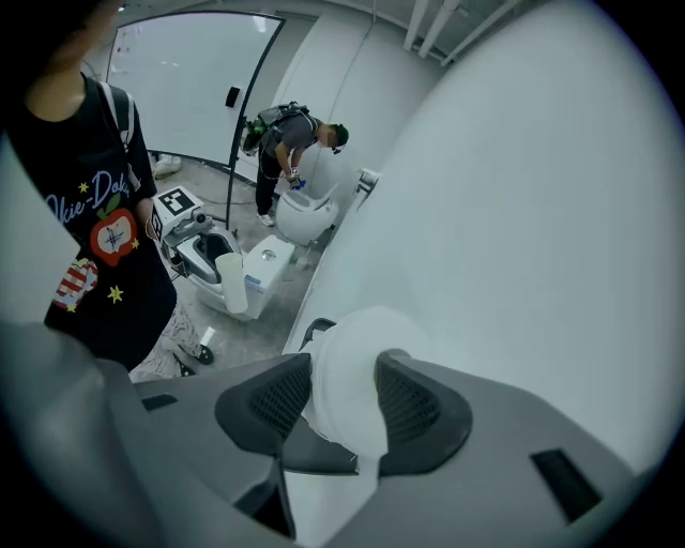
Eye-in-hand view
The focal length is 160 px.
Prompt: Who's closer to the camera, the surface at (288,323) or the new roll at (359,353)? Tell me briefly.
Response: The new roll at (359,353), it seems.

Prompt: Find the depth of the surface at (350,264). Report lengths in inches. Tell me briefly.
Response: The surface at (350,264) sits about 22.9 inches away.

Prompt: From the camera, how far is the surface at (242,210) (inches)? Tell me briefly.
Response: I'd estimate 69.0 inches.

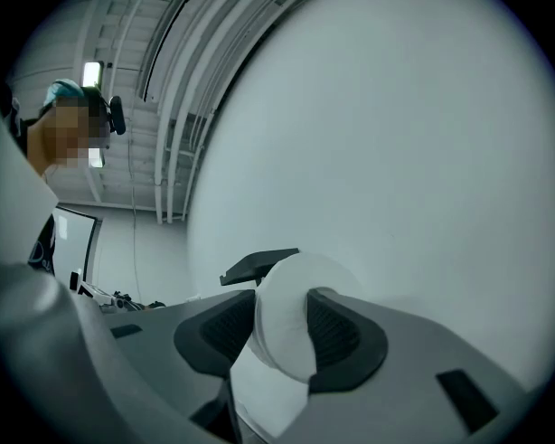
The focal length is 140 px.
Prompt: Who's closer to the camera, the surface at (342,142) or the surface at (362,177)? Tell me briefly.
Response: The surface at (362,177), it seems.

Prompt: Find the depth of the surface at (343,169). Report lengths in inches. Tell me briefly.
Response: The surface at (343,169) sits about 7.5 inches away.

Prompt: From the camera, how far is the surface at (334,230) (inches)? Tell me briefly.
Response: I'd estimate 7.7 inches.

